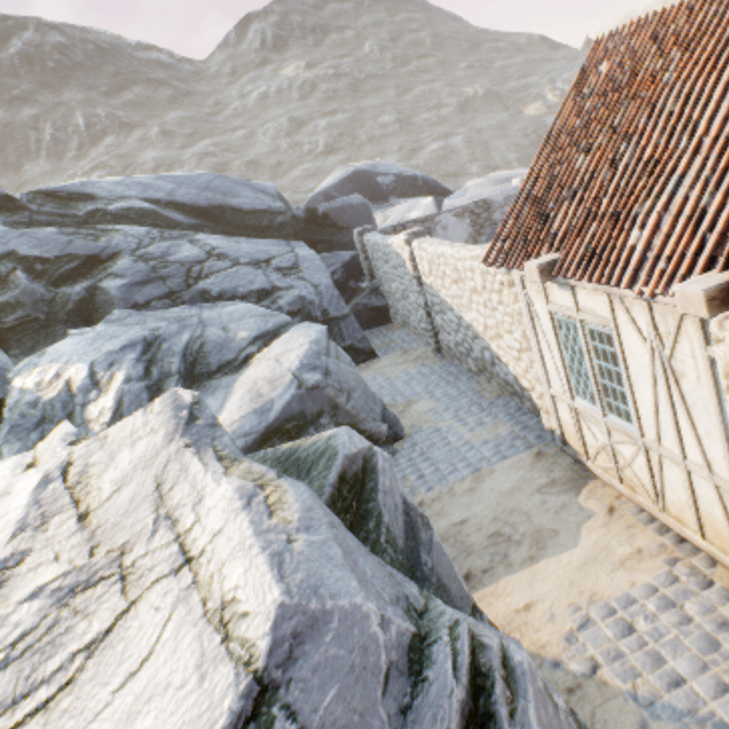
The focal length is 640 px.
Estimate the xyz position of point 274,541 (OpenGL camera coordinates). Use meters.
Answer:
(-0.47, -0.93, -3.74)

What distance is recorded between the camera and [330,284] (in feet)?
58.5

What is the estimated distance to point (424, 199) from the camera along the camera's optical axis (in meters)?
26.8

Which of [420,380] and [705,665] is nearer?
[705,665]

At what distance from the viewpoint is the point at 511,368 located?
11.7 m

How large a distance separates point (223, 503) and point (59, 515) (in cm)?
137

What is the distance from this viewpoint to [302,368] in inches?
437

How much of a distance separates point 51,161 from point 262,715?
3430 inches

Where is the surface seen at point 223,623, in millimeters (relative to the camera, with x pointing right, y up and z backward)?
(-646, -1196, -3330)

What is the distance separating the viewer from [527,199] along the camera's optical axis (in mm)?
9508

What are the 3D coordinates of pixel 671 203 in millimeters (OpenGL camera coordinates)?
(3159, 1655, -6176)

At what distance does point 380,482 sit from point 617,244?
3.65 meters

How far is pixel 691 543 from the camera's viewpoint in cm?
710

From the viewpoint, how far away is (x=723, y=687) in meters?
5.46

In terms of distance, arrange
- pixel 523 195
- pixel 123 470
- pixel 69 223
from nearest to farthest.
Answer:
pixel 123 470 < pixel 523 195 < pixel 69 223

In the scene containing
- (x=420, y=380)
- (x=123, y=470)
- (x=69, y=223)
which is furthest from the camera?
(x=69, y=223)

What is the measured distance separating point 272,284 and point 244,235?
187 inches

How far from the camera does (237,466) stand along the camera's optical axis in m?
4.64

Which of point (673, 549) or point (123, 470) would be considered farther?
point (673, 549)

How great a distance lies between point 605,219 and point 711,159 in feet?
4.82

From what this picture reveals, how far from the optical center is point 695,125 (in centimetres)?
626

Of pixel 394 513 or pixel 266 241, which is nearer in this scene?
pixel 394 513

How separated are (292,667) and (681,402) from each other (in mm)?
4791
